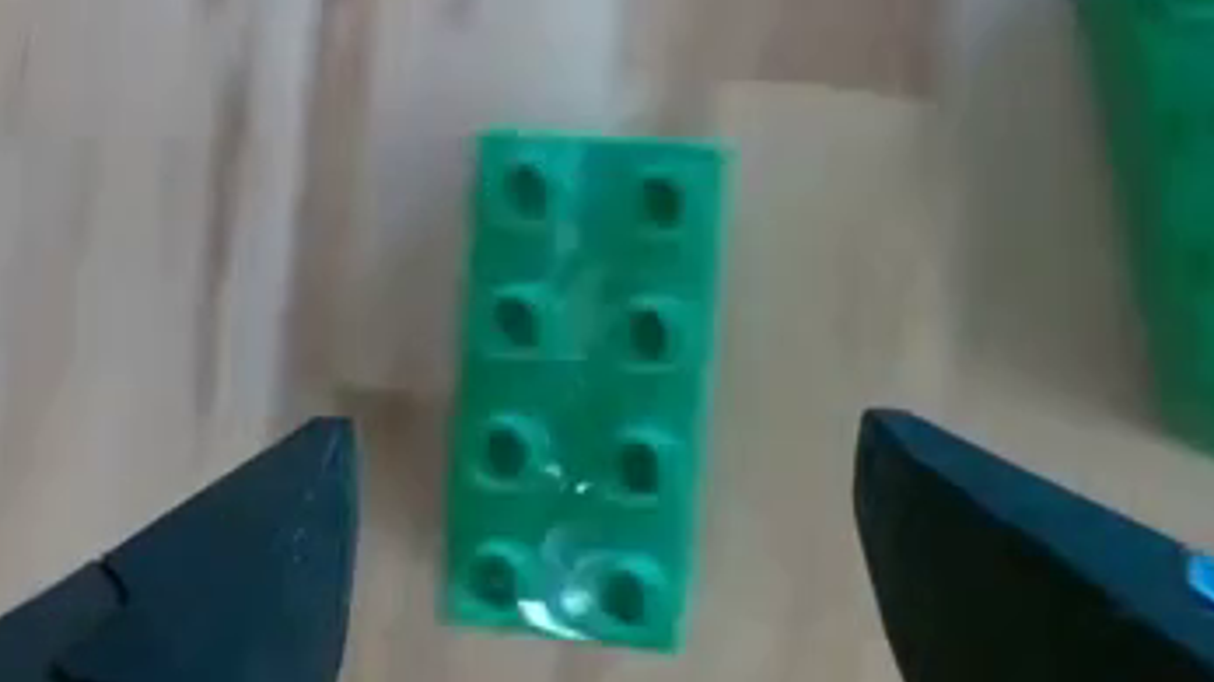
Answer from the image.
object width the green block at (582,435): 1.2 in
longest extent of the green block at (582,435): 2.4 in
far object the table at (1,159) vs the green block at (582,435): The table
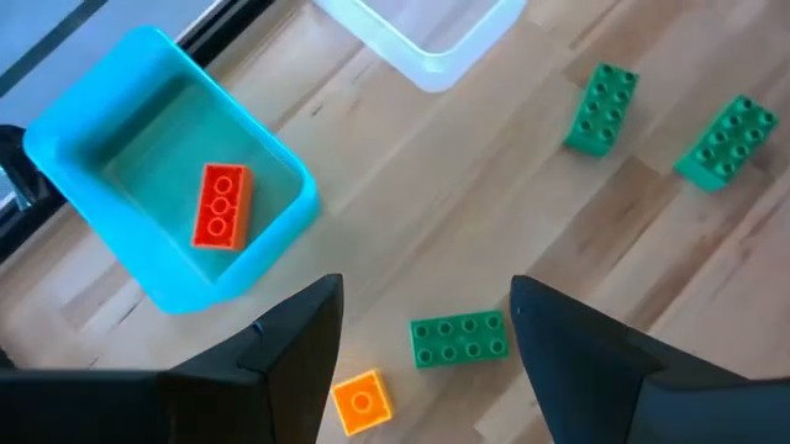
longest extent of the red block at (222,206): 2.6 in
